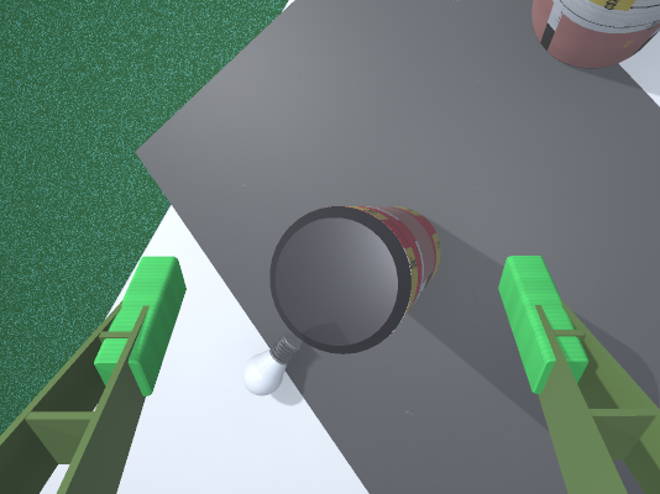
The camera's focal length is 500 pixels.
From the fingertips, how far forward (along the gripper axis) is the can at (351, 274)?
Approx. 1.7 cm
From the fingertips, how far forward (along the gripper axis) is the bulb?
Approx. 7.3 cm
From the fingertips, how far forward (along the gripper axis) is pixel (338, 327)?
Approx. 0.6 cm
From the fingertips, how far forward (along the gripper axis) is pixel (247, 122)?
Approx. 19.0 cm
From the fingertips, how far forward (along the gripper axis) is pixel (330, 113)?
Approx. 18.0 cm
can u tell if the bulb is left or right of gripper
Left
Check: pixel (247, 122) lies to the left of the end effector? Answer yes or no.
Yes
